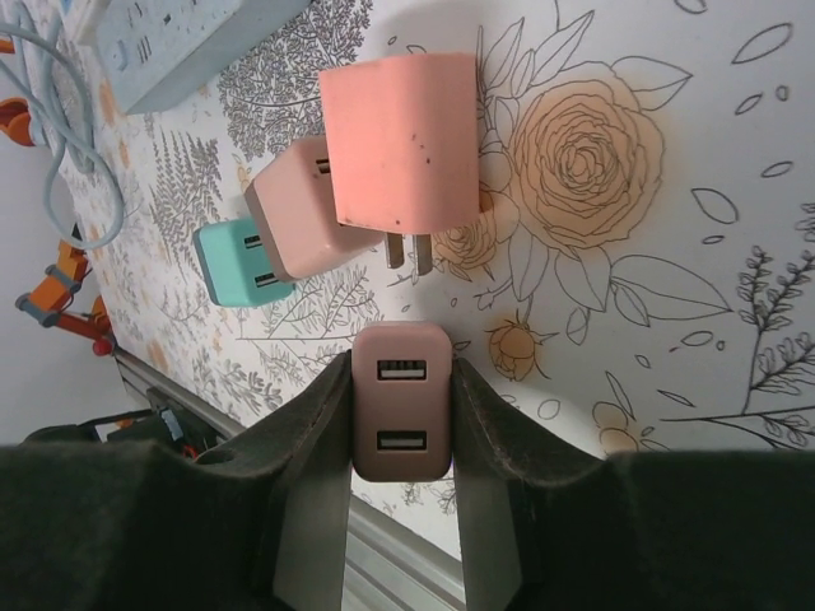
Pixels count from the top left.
**Measure the gap from the fingertips to the pink plug near column 401, row 420. [centimeters] Answer in JSON.**
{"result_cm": 2.5}

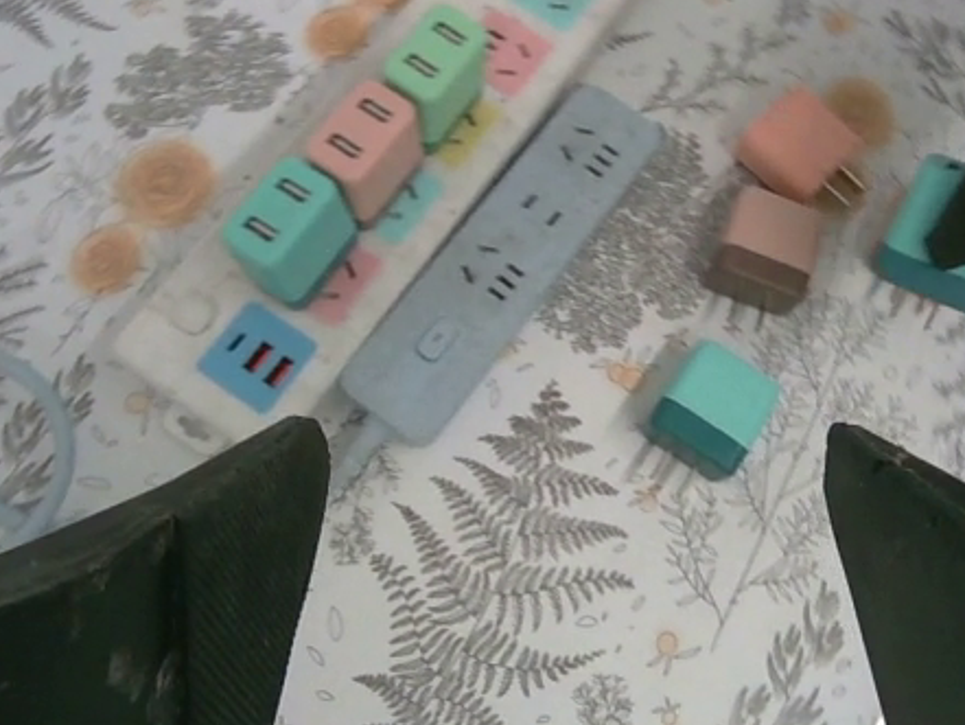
**Measure the gap from the fingertips to the pale grey-blue power strip near column 510, row 263. [centimeters] Answer in JSON.**
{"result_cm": 21.2}

